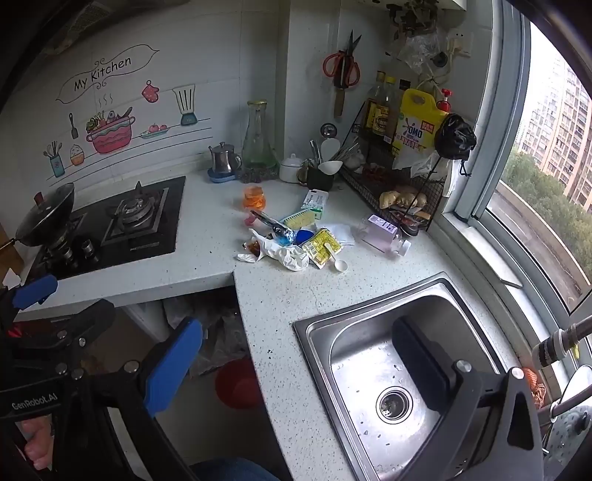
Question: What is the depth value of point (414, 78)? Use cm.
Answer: 44.2 centimeters

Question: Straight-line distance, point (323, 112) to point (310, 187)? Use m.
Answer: 0.270 meters

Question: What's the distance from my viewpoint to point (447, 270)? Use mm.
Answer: 504 millimeters

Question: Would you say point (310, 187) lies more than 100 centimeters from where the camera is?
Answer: no

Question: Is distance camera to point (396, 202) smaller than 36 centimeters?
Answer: no

